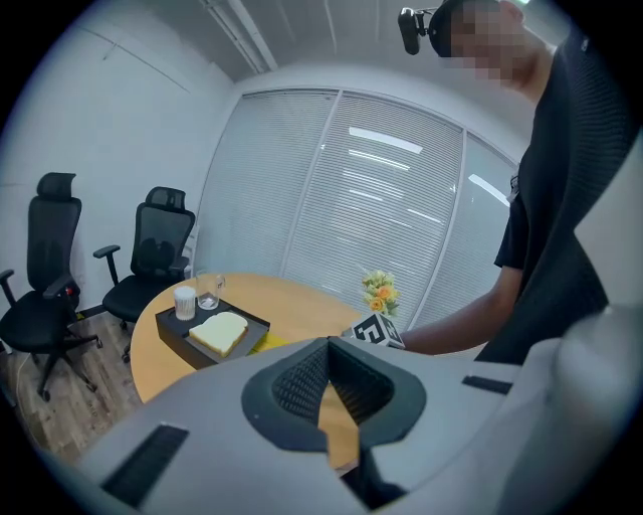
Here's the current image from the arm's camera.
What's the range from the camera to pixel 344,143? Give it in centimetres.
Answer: Estimated at 96.8 cm.
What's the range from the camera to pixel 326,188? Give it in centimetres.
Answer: Estimated at 103.5 cm.
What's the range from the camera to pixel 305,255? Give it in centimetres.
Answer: Estimated at 112.1 cm.
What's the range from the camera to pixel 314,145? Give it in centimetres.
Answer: Estimated at 100.7 cm.
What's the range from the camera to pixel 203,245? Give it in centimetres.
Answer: Estimated at 129.6 cm.
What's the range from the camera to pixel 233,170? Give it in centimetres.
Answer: Estimated at 114.7 cm.
